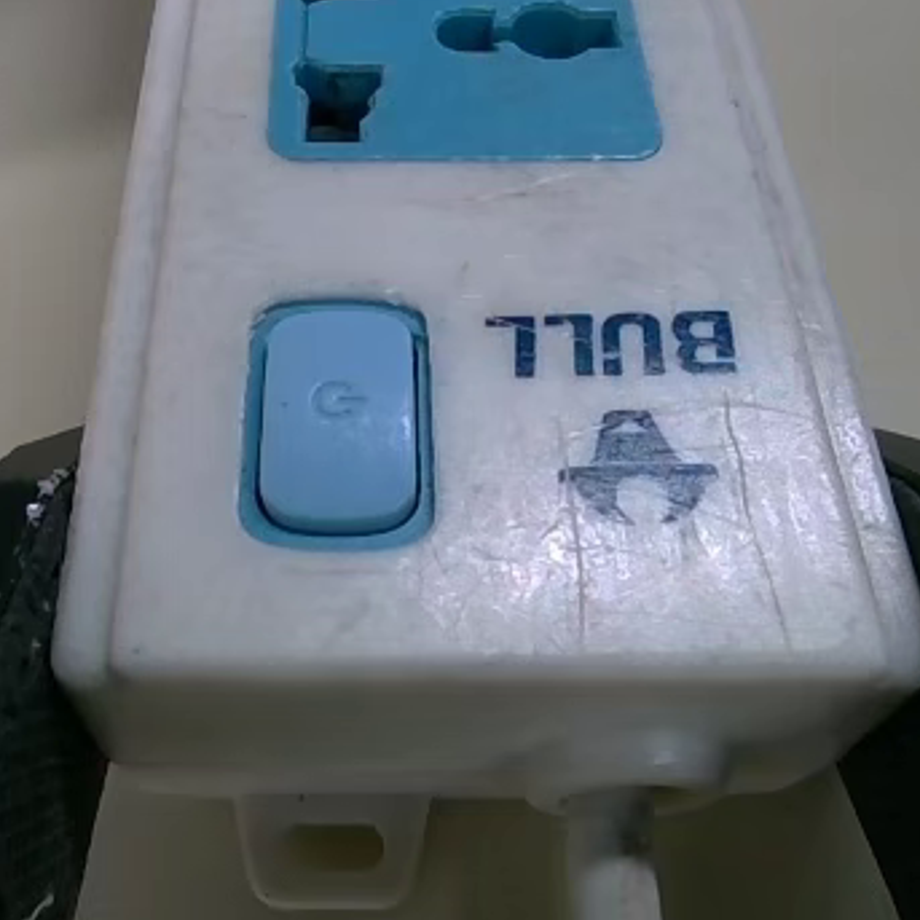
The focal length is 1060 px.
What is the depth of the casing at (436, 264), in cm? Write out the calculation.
True size ≈ 5.4 cm
Edges: (116, 264), (816, 264)
Size in the image = 816 - 116 = 700 px
Distance from the camera = focal length · true size / size in the image = 1060 · 5.4 / 700 = 8.2 cm
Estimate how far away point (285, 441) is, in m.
0.071
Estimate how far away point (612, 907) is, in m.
0.070
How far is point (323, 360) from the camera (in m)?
0.075
